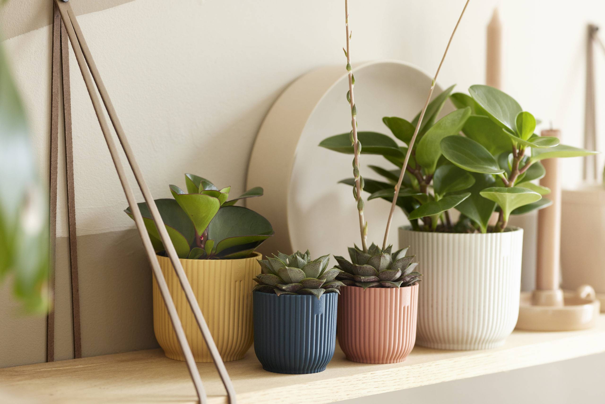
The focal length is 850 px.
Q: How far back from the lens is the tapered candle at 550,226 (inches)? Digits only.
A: 35.5
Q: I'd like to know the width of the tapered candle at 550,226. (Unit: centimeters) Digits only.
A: 2.3
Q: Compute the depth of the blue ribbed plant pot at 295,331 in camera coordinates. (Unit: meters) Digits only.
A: 0.690
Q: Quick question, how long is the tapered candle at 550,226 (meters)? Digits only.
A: 0.169
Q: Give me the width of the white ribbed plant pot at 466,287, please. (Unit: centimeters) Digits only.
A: 10.5
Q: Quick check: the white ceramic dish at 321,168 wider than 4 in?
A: yes
